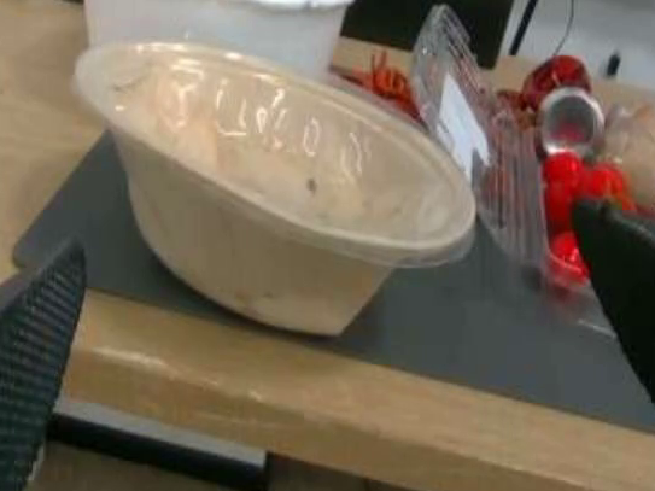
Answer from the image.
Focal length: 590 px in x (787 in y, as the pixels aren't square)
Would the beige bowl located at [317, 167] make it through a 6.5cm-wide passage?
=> No
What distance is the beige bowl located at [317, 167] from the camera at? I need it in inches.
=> 12.6in
